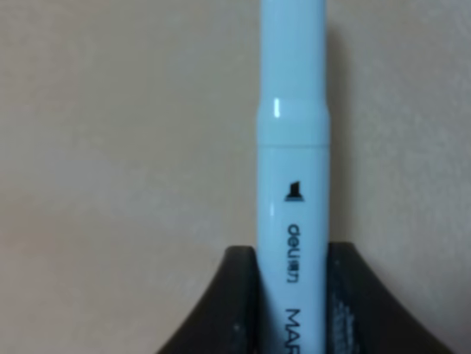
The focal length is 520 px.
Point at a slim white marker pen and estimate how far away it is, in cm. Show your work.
Pixel: (292, 113)
Opposite edges: (257, 158), (328, 158)
Apparent size = 328 - 257 = 71 px
Real size ≈ 1.5 cm
Distance from the camera = focal length × real size / apparent size = 520 × 1.5 / 71 = 11.0 cm
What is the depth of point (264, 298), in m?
0.11
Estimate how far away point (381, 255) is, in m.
0.14
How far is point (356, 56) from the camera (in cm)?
13.2
